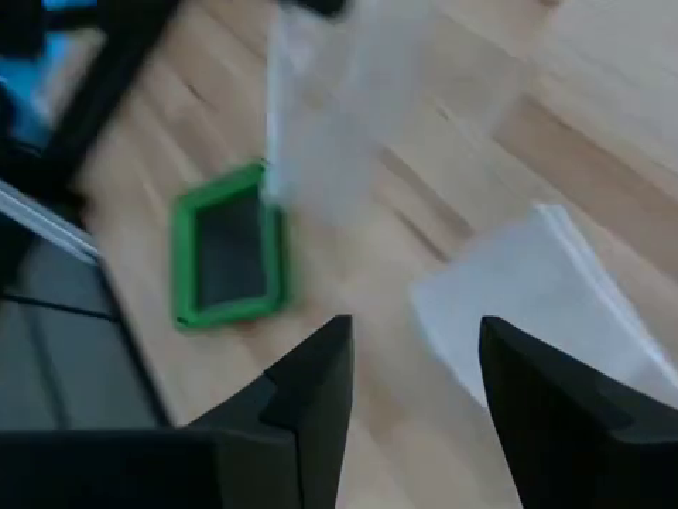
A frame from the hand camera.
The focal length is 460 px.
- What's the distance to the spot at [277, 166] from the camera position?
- About 35.3 cm from the camera.
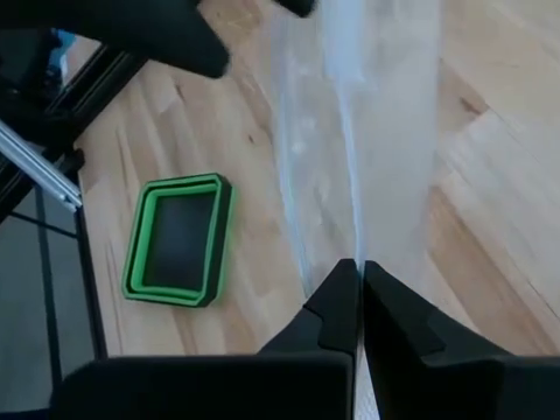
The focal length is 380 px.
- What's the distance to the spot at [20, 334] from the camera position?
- About 185.3 cm from the camera.
